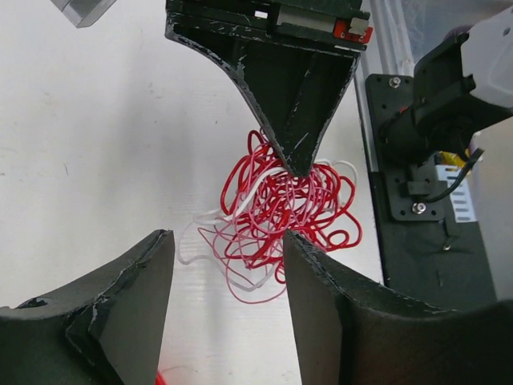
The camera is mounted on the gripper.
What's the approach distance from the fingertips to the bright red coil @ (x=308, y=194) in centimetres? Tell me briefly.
Roughly 7.0 centimetres ahead of the tips.
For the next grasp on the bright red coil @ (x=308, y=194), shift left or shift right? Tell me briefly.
Right.
